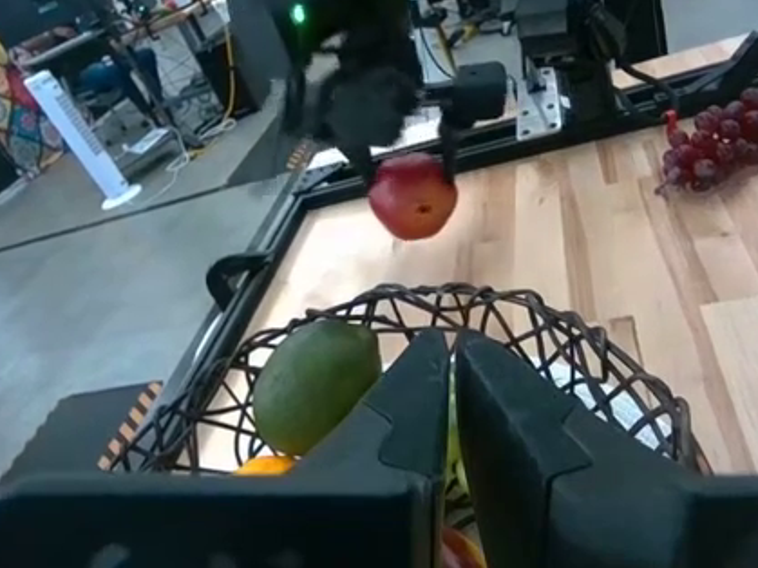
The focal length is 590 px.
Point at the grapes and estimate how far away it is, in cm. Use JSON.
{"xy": [735, 134], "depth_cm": 49.5}
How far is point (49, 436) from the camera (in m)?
2.077
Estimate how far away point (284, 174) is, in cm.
334.2
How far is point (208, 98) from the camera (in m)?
4.544
